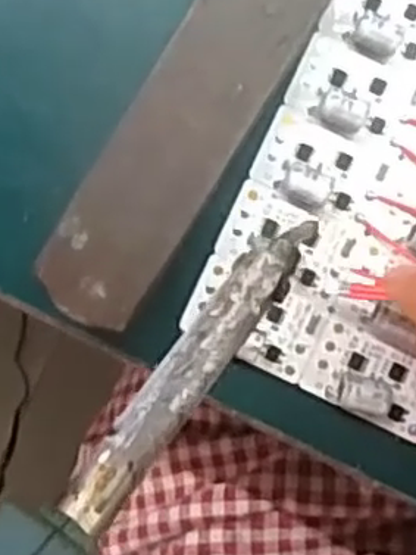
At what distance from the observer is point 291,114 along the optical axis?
0.912 ft

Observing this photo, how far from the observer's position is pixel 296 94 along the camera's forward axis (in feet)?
0.91

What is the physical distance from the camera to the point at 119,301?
0.27 meters

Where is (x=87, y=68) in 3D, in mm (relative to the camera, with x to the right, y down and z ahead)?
(-38, -66, 280)

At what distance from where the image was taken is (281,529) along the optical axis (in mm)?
389

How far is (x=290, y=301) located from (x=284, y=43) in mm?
78

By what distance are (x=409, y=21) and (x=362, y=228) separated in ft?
0.21

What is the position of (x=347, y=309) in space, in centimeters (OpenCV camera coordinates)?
(4.2, 0.9, 28.1)

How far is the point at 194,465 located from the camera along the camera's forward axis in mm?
404

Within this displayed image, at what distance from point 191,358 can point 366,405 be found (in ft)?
0.26

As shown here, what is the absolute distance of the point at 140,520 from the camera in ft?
1.32

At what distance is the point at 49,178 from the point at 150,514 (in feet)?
0.58

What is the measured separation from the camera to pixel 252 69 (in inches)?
10.32

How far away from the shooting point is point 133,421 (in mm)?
206

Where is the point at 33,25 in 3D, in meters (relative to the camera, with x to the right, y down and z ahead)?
(-0.056, -0.080, 0.279)

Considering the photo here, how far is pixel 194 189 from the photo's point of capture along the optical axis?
0.864 ft

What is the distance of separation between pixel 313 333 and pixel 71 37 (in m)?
0.12

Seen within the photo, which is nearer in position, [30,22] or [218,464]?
[30,22]

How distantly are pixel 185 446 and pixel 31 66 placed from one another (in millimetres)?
192
